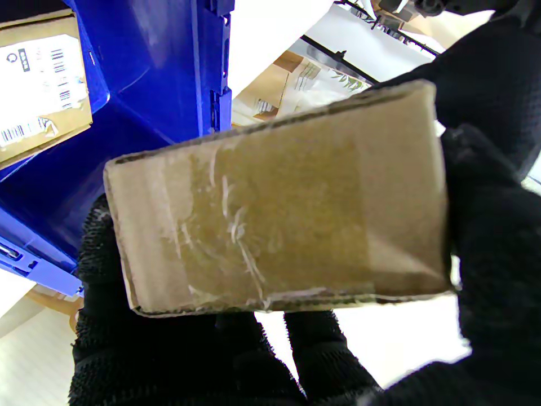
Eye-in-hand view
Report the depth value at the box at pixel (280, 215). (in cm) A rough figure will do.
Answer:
8 cm
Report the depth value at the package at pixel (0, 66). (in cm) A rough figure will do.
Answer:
21 cm
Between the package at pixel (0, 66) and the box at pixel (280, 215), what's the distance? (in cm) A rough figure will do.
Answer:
25 cm
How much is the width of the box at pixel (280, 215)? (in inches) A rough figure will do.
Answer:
2 in
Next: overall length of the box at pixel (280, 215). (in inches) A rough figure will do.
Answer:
4 in
